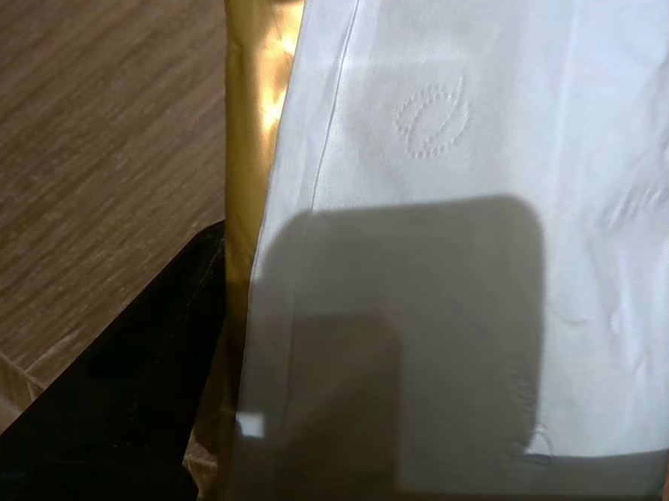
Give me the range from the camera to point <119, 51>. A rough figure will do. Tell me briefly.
Maybe 17 cm.
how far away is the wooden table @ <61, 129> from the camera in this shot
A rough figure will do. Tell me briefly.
17 cm.
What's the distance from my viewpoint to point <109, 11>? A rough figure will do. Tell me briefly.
17 cm, roughly.
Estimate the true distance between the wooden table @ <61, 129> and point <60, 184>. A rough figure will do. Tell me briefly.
Roughly 2 cm in a straight line.
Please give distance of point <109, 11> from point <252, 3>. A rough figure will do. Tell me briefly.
It comes to 10 cm.
